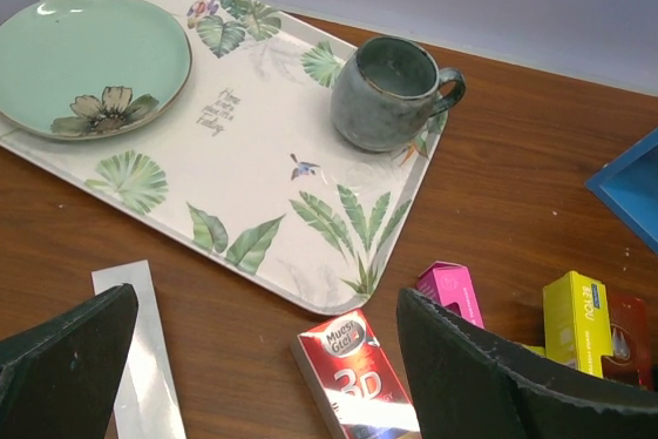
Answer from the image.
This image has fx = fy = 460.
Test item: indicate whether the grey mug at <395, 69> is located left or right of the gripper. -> Looks like right.
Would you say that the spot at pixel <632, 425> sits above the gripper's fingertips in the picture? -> No.
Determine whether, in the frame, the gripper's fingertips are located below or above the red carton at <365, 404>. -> The gripper's fingertips appear above the red carton at <365, 404> in the frame.
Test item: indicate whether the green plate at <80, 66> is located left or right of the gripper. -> Looks like left.
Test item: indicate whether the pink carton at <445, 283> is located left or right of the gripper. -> Looks like right.
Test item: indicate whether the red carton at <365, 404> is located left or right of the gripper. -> Looks like right.
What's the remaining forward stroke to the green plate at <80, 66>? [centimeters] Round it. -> About 34 centimeters.
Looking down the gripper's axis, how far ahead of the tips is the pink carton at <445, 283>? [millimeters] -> Looks like 136 millimeters.
